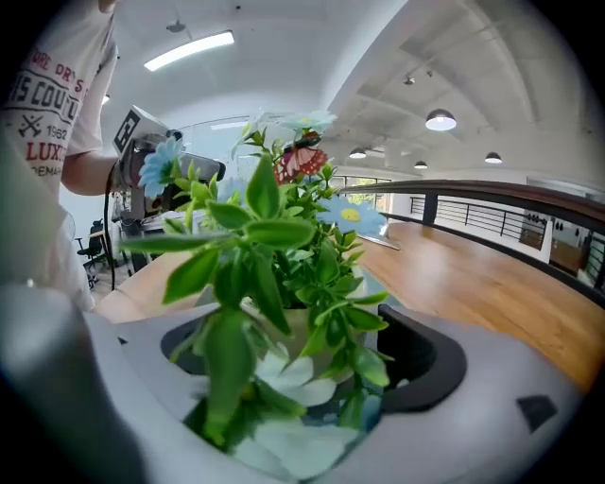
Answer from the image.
What distance separates the surface at (433, 216) from the camera? Roughly is fine. Reply in plain English.
It's about 0.6 meters away.

Range to the surface at (239, 161)? Roughly is fine. Reply in plain English.
The camera is 2.2 meters from the surface at (239, 161).

Say how far the surface at (239, 161) is from the surface at (433, 216). Roughly is fine. Reply in plain English.
Around 2.7 meters.

